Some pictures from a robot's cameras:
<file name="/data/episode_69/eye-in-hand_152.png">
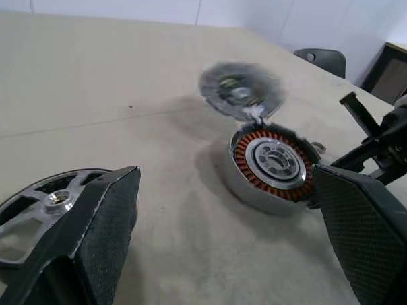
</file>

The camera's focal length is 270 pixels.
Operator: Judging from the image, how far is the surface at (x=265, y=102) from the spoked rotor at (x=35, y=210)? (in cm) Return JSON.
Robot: {"value_cm": 21.8}
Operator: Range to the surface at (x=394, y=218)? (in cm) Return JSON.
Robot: {"value_cm": 6.3}
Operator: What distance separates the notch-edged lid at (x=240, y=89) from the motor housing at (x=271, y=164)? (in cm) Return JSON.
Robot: {"value_cm": 9.1}
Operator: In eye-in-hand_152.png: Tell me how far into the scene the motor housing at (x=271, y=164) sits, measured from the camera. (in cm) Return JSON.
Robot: {"value_cm": 24.0}
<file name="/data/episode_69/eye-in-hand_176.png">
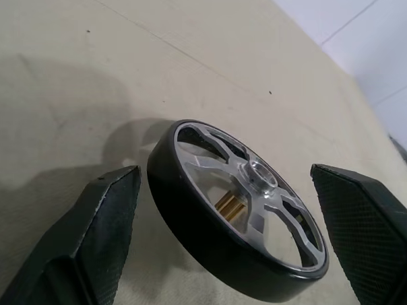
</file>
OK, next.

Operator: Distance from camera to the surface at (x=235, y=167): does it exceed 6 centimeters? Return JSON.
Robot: {"value": true}
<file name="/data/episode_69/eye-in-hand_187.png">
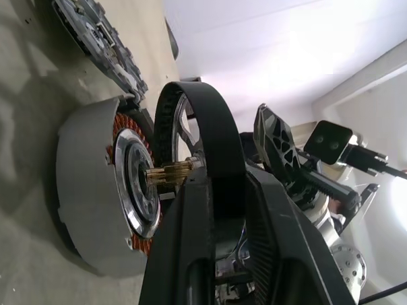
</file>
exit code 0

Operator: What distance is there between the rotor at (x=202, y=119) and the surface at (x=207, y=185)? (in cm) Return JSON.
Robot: {"value_cm": 3.0}
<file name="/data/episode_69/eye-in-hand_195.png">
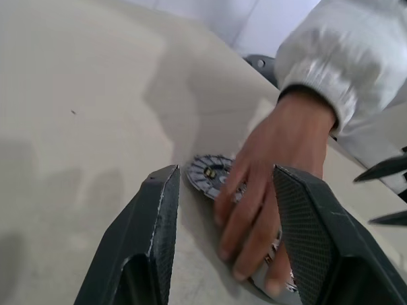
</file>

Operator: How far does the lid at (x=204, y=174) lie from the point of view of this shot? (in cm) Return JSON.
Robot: {"value_cm": 25.2}
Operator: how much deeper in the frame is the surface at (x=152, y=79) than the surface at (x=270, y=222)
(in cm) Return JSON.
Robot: {"value_cm": 17.1}
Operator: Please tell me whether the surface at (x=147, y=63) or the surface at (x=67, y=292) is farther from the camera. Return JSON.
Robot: {"value": "surface at (x=147, y=63)"}
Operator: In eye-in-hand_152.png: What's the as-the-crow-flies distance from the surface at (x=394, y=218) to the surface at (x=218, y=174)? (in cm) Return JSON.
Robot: {"value_cm": 18.8}
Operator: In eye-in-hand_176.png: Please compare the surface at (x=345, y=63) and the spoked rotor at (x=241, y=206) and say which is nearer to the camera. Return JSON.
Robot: {"value": "spoked rotor at (x=241, y=206)"}
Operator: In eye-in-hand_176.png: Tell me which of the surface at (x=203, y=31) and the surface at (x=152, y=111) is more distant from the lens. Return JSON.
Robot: {"value": "surface at (x=203, y=31)"}
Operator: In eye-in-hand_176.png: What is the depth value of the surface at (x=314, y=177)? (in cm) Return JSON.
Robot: {"value_cm": 10.7}
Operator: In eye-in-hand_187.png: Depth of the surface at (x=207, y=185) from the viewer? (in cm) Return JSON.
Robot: {"value_cm": 7.7}
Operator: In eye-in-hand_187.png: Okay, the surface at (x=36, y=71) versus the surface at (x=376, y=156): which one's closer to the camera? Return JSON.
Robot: {"value": "surface at (x=36, y=71)"}
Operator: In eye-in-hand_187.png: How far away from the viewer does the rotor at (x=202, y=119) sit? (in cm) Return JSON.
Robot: {"value_cm": 9.7}
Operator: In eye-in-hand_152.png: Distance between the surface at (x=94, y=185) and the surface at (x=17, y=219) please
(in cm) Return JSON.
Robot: {"value_cm": 10.9}
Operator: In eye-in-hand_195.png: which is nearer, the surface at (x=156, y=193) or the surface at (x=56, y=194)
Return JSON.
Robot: {"value": "surface at (x=156, y=193)"}
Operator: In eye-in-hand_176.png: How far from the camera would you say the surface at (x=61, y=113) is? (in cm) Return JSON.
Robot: {"value_cm": 10.8}
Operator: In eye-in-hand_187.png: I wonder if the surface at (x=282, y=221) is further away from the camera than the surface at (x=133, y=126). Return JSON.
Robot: {"value": false}
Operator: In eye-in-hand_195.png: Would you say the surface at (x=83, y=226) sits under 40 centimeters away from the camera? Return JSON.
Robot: {"value": true}
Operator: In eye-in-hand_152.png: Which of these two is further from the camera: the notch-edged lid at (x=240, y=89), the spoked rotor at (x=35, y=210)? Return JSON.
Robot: {"value": "notch-edged lid"}
